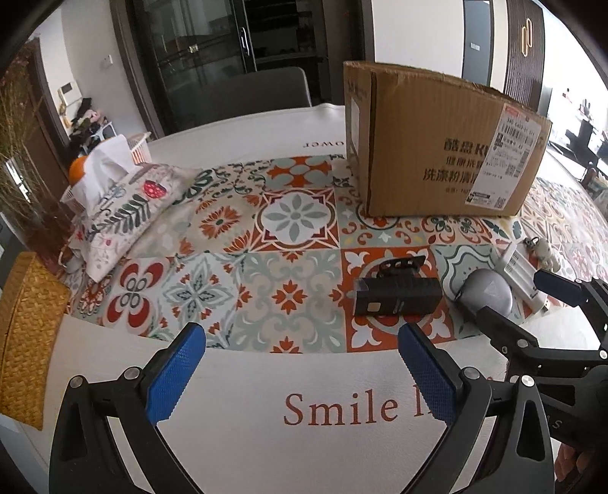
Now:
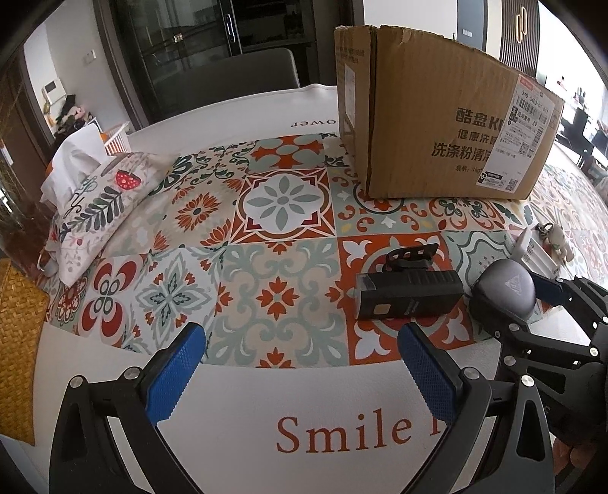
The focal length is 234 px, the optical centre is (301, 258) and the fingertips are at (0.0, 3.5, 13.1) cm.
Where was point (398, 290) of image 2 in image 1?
[387, 292]
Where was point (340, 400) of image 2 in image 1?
[338, 381]
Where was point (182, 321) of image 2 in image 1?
[207, 314]
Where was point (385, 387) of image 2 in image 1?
[375, 371]
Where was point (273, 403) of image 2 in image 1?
[283, 382]
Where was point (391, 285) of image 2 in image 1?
[381, 287]
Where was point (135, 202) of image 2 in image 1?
[160, 210]
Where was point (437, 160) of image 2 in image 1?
[428, 183]
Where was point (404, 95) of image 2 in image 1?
[398, 131]
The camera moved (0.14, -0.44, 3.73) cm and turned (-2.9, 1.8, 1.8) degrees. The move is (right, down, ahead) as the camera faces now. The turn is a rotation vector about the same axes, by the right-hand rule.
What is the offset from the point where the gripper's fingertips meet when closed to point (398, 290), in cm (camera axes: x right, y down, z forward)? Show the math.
Same point in image 1: (387, 292)
Lens distortion: small
Without the rotation = (387, 292) rotated by (2.9, -1.8, -1.8) degrees = (379, 277)
Parallax in x = 379 - 398 = -19 px
Pixels from centre = 379 - 301 = 78 px
Depth = (focal length × move right - pixels from centre × move ahead) / parallax = (234 × 0.14 - 78 × 3.73) / (-19) = (32.76 - 290.94) / (-19) = -258.18 / (-19) = 13.6 cm
Right of the camera ≈ 6.1 cm
Down from the camera ≈ 2.0 cm
From the fingertips = (right, down, depth) - fingertips = (6.1, 2.0, 13.6) - (0.0, 3.5, 13.1) = (6.1, -1.5, 0.5) cm
Is that point where the fingertips would close? no
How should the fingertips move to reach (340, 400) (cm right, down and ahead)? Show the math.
Same point in image 1: (338, 381)
Lens distortion: too large to triangulate
Depth by eye ≈ 12.1 cm
Right of the camera ≈ 2.3 cm
Down from the camera ≈ 8.6 cm
From the fingertips = (right, down, depth) - fingertips = (2.3, 8.6, 12.1) - (0.0, 3.5, 13.1) = (2.3, 5.1, -1.0) cm
Is that point where the fingertips would close? no
